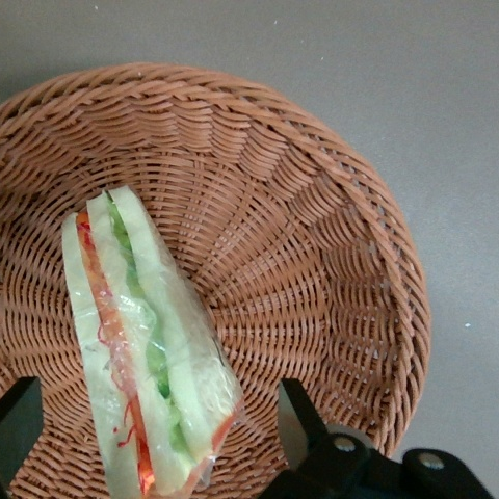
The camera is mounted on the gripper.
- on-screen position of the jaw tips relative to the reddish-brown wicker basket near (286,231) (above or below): below
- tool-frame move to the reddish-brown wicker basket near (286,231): 68 mm right; 53 mm up; 86 mm forward
